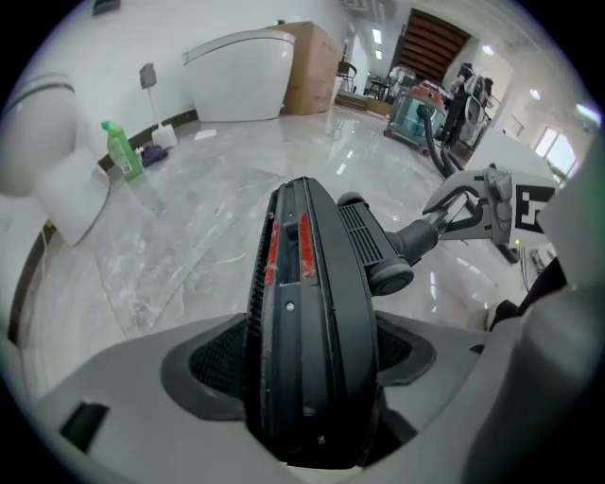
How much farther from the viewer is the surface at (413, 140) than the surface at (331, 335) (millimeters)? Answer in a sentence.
Compared with the surface at (331, 335), the surface at (413, 140) is farther from the lens by 598 mm.
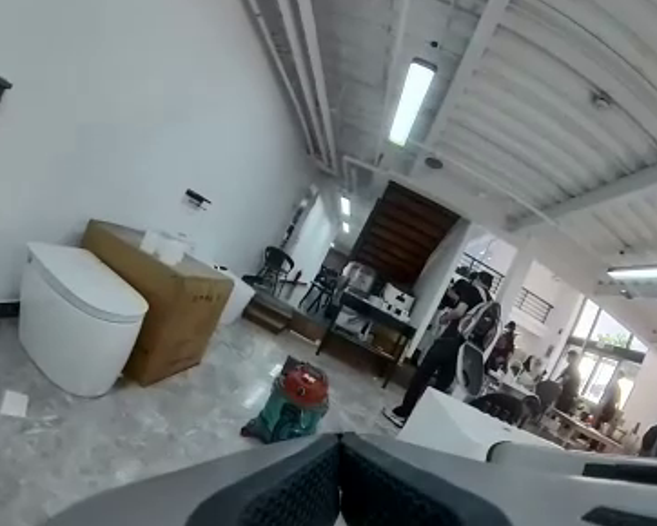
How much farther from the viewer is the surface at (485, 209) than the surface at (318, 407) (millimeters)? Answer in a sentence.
Compared with the surface at (318, 407), the surface at (485, 209) is farther from the lens by 2397 mm.
